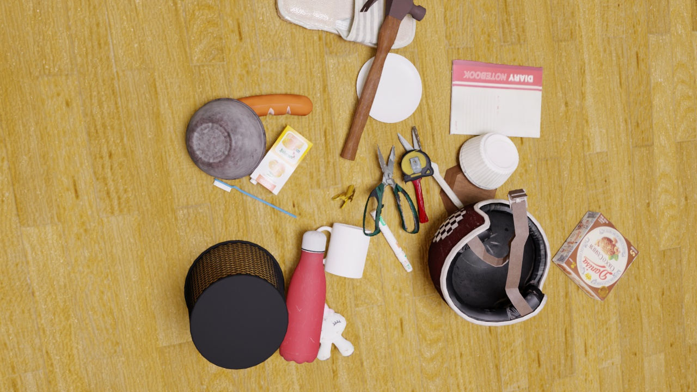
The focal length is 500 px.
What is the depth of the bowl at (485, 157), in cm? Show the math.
Edge pixels: (458, 161), (519, 161)
Actual span across the view ≈ 12.0 cm
Span in pixels = 519 - 458 = 61 px
Distance from the camera = focal length * actual span / span in pixels = 500 * 12.0 / 61 = 98.4 cm
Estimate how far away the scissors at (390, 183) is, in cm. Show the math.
Edge pixels: (377, 147), (415, 233)
Actual span across the view ≈ 18.6 cm
Span in pixels = sqrt((415 - 377)^2 + (233 - 147)^2) = 94 px
Distance from the camera = focal length * actual span / span in pixels = 500 * 18.6 / 94 = 98.9 cm
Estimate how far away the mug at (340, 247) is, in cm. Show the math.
Edge pixels: (343, 223), (343, 277)
Actual span across the view ≈ 10.2 cm
Span in pixels = 277 - 223 = 54 px
Distance from the camera = focal length * actual span / span in pixels = 500 * 10.2 / 54 = 94.4 cm
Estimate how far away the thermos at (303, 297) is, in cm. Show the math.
Edge pixels: (314, 230), (297, 363)
Actual span across the view ≈ 24.6 cm
Span in pixels = sqrt((314 - 297)^2 + (363 - 230)^2) = 134 px
Distance from the camera = focal length * actual span / span in pixels = 500 * 24.6 / 134 = 91.8 cm
